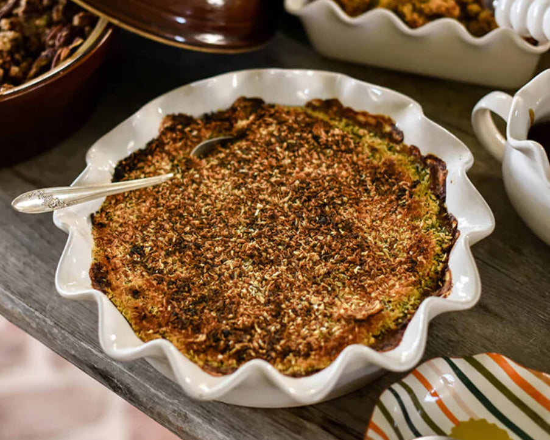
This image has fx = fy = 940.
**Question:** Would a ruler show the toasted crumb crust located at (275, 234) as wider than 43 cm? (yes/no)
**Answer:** no

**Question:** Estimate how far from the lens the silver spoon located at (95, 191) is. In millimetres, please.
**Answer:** 648 mm

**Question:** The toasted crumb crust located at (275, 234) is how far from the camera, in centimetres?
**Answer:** 65.0 cm

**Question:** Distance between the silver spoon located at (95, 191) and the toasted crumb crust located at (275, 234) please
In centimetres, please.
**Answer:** 12.7 cm

